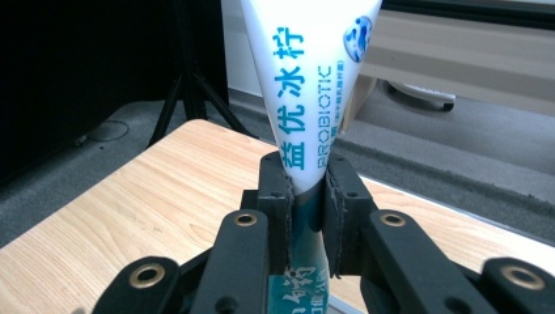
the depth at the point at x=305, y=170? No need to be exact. The depth is 9 cm.
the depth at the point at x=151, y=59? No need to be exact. The depth is 143 cm.
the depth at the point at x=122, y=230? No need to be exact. The depth is 34 cm.
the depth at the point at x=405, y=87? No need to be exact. The depth is 165 cm.
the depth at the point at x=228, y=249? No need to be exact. The depth is 6 cm.
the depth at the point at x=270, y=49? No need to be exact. The depth is 7 cm.
